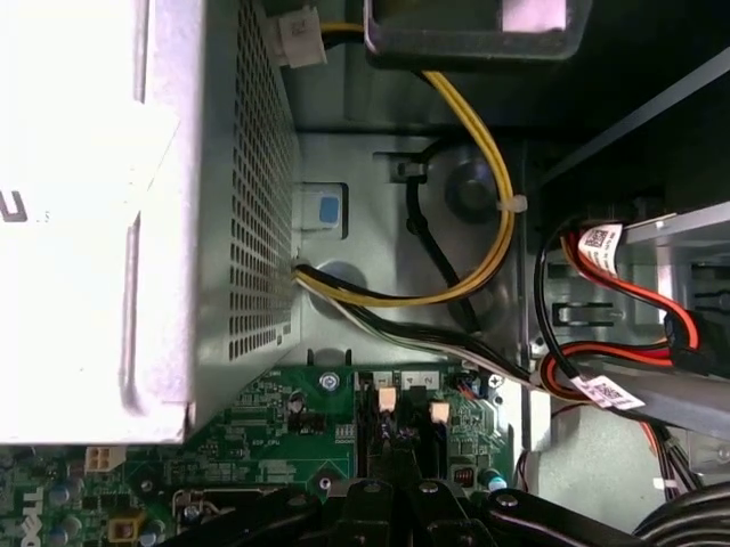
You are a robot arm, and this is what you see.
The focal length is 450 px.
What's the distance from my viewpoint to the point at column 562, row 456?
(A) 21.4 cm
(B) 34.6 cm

(A) 21.4 cm

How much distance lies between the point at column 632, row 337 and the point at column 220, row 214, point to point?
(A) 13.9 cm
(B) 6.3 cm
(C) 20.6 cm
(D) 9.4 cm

(C) 20.6 cm

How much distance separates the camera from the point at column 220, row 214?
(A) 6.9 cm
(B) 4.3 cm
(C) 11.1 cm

(A) 6.9 cm

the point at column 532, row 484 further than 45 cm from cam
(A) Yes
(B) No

(B) No

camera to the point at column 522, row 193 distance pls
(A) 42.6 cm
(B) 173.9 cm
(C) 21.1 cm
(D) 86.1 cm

(C) 21.1 cm

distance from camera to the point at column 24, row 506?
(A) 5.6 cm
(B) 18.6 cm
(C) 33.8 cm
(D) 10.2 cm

(B) 18.6 cm

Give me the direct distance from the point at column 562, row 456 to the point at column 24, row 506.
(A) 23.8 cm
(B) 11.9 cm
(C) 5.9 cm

(A) 23.8 cm

